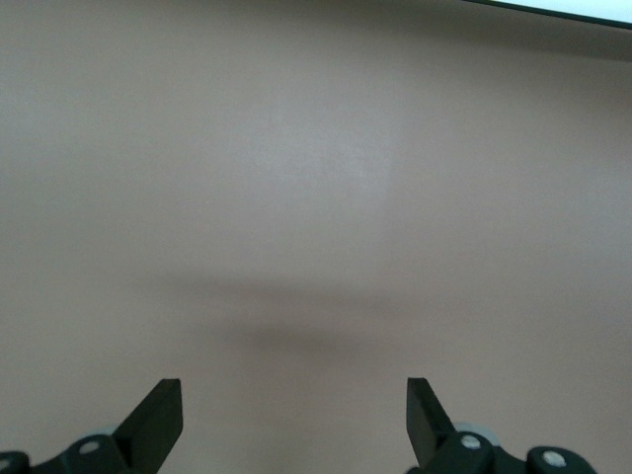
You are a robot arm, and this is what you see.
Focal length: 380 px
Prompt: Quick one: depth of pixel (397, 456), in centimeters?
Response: 63.1 cm

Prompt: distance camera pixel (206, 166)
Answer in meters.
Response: 0.581 m

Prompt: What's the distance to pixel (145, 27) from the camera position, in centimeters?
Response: 56.1 cm

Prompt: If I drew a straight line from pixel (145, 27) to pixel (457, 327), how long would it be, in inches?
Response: 26.1 in

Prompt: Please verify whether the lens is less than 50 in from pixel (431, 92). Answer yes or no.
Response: Yes

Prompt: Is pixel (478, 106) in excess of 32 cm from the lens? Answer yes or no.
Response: Yes

